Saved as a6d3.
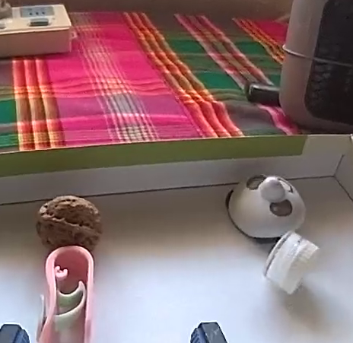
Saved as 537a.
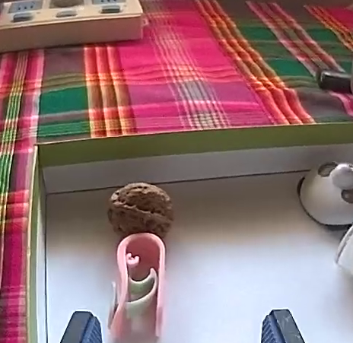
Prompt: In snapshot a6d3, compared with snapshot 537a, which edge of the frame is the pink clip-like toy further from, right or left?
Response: Right

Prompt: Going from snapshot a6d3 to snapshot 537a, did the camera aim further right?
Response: No

